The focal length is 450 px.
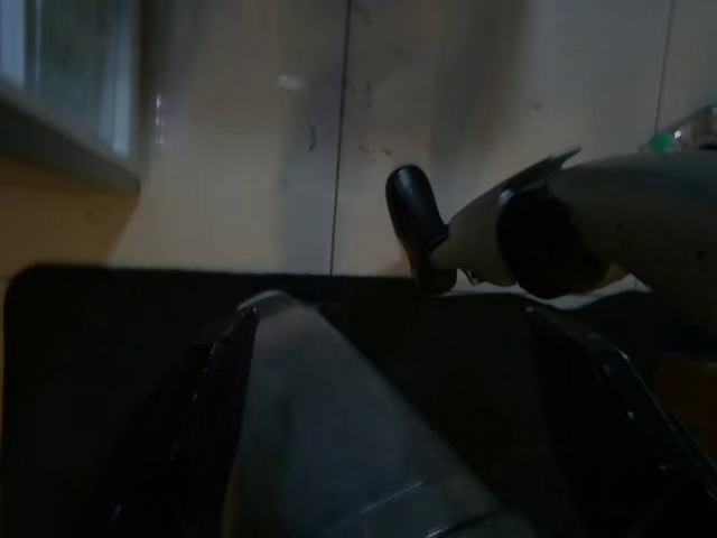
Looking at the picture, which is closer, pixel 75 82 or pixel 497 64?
pixel 75 82

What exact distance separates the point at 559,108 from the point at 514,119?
86 millimetres

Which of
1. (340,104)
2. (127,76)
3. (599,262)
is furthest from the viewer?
(340,104)

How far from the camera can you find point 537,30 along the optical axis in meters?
0.669

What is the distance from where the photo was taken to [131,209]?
53.4 centimetres

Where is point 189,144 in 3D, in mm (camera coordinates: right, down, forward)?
(-208, -155, 543)

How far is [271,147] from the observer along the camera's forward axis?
57.3cm

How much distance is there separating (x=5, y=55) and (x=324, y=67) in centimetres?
38.7

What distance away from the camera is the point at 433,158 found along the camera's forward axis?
2.101 feet

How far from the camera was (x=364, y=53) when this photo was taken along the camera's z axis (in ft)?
1.942

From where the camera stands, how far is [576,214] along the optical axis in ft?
0.966

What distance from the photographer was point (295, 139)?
1.904 ft

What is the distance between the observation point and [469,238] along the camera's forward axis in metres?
0.441

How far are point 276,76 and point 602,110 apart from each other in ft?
1.727

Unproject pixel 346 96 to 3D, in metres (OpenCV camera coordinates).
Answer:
(-0.019, -0.232, 0.593)

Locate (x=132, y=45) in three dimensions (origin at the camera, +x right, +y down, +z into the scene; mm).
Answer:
(-242, -240, 470)

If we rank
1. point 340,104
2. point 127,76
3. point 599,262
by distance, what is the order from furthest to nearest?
point 340,104 → point 127,76 → point 599,262

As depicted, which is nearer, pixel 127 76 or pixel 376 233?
pixel 127 76

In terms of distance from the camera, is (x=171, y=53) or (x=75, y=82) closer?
(x=75, y=82)

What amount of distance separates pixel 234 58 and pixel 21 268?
0.352 metres

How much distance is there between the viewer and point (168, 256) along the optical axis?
1.810 ft

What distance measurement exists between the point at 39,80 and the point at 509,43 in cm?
60.3

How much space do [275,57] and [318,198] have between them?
184mm
